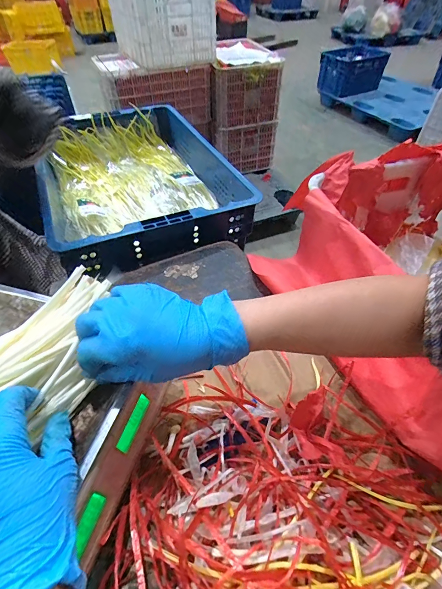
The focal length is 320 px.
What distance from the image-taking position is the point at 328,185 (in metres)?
0.63

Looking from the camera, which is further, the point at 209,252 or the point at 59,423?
the point at 209,252

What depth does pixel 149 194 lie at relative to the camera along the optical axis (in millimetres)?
815

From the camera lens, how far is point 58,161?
0.86 meters

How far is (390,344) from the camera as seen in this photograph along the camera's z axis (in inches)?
11.16

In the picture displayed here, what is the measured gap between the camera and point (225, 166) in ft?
2.36

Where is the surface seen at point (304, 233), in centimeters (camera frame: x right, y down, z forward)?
(16.9, -12.4, 64.7)

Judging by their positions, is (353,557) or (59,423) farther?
(353,557)

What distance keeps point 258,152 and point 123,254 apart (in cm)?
177.8

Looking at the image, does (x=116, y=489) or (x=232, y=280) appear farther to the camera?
(x=232, y=280)

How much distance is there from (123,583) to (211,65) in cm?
196.8

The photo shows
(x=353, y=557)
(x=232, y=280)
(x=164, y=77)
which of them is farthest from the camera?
(x=164, y=77)

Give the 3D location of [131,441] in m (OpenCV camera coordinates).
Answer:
(-0.087, 0.143, 0.310)

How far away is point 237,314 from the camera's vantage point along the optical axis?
0.27 m

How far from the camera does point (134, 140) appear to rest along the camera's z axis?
3.102 ft

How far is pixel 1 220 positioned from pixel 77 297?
0.62 m

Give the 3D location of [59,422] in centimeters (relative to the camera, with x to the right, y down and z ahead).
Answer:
(-13.0, 10.2, 25.6)

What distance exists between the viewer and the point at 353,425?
36.4 cm

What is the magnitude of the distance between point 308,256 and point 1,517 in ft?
1.94

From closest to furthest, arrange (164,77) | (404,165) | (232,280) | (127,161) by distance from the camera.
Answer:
(232,280)
(404,165)
(127,161)
(164,77)

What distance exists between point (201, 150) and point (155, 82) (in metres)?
1.10

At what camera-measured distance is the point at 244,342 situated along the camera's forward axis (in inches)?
10.53

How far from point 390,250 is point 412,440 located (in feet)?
1.67
